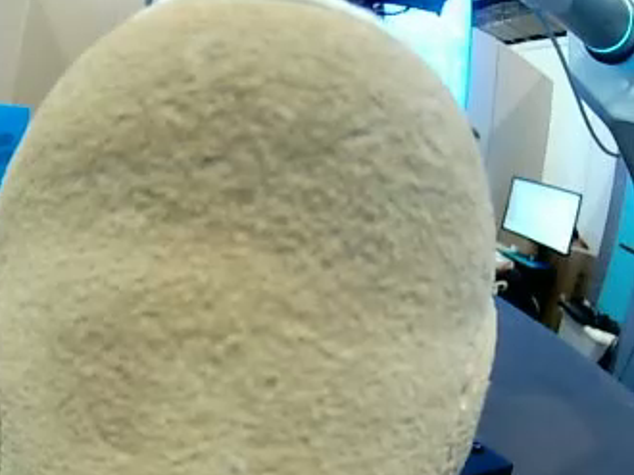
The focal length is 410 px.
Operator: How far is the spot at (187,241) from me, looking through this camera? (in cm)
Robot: 4.4
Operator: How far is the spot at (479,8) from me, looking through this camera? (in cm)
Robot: 390.4
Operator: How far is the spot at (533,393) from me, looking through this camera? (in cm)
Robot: 23.0
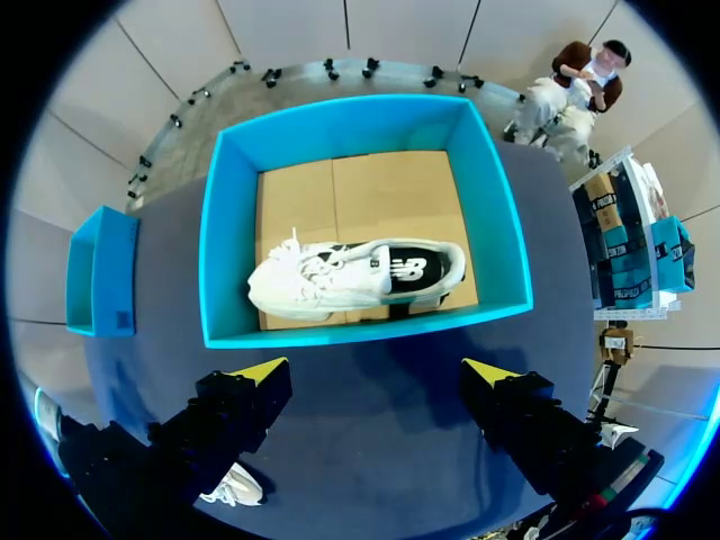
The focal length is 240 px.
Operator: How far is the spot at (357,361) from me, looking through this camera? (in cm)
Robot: 34.7
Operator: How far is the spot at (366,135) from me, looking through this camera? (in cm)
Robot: 33.0
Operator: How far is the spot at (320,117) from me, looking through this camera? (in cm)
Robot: 27.2
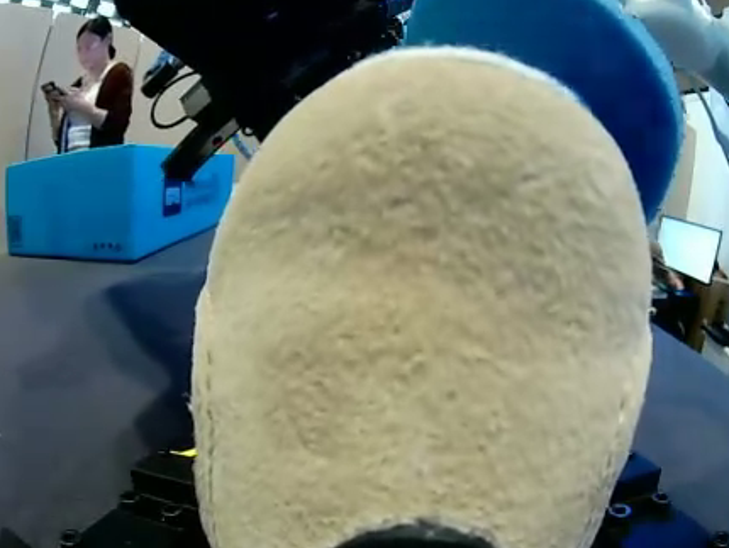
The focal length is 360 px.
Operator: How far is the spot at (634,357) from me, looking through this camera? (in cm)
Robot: 4.3
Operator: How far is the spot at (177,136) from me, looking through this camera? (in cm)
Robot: 222.6
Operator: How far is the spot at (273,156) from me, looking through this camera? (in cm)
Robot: 5.0
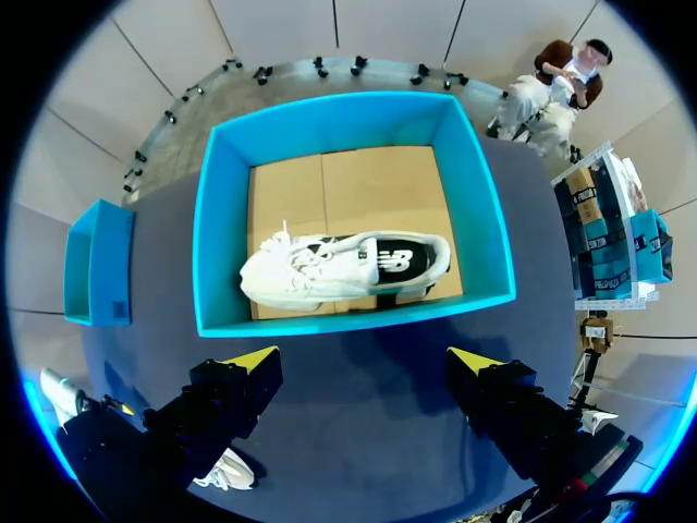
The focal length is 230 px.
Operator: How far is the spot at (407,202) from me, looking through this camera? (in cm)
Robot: 37.3
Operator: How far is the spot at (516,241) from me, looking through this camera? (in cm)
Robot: 37.2
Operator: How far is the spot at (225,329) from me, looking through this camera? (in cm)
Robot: 21.2
